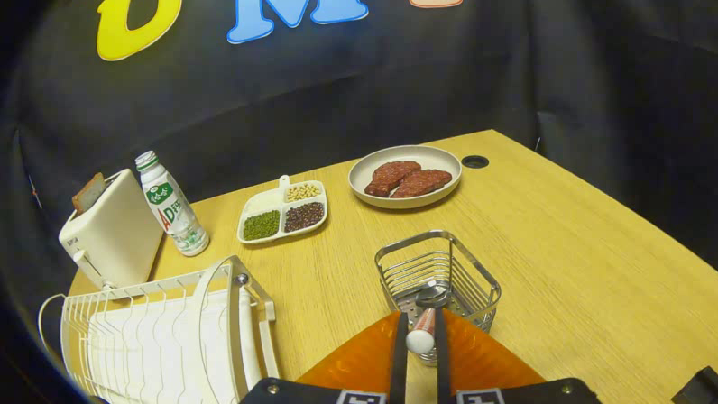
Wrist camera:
Tell me how far into the scene the wooden table at (608,287) sits, measured from the camera. Answer missing if you can't see it.
Answer: Around 0.211m.
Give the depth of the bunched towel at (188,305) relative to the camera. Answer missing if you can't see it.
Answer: missing
Locate a white plate with one point. Answer missing if you can't see it.
Answer: (218,296)
Where along the depth axis is the surface at (566,234), counting from the camera?
Answer: Around 0.293m.
Does the photo show a small bottle? Return a boolean.
Answer: True
